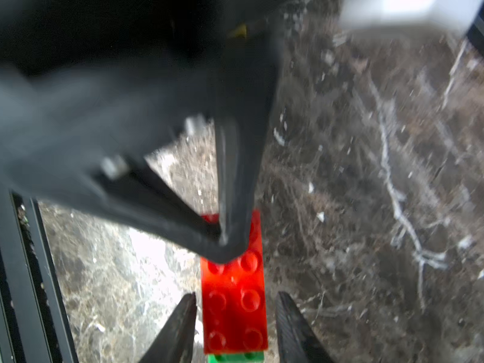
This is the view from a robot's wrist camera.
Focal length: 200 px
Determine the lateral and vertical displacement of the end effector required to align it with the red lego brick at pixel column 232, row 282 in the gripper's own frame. left 0.1 centimeters and up 0.6 centimeters
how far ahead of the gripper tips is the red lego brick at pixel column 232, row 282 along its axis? 0.5 centimeters
